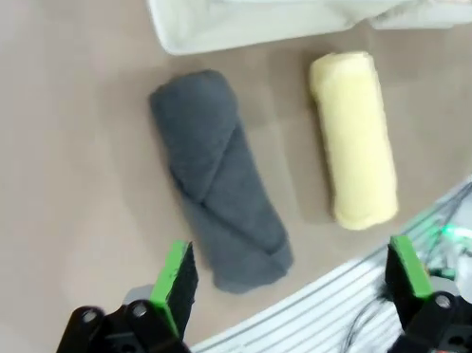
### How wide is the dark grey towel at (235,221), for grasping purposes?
About 71 mm.

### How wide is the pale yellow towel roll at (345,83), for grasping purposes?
About 76 mm.

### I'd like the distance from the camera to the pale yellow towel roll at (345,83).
Depth: 384 mm.

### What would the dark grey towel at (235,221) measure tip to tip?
About 202 mm, I think.

